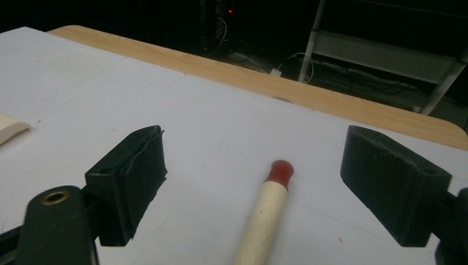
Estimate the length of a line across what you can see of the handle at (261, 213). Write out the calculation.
Real size ≈ 2.3 cm
Opposite edges: (251, 210), (280, 219)
Size in the image = √((280 - 251)² + (219 - 210)²) = 30 px
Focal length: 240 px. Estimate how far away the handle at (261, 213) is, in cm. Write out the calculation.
Distance = focal length · real size / size in the image = 240 · 2.3 / 30 = 18.4 cm
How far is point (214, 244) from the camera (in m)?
0.18
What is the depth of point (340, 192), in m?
0.23
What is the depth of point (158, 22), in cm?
130.0
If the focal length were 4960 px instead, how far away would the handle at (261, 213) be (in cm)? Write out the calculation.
Distance = focal length · real size / size in the image = 4960 · 2.3 / 30 = 380.3 cm
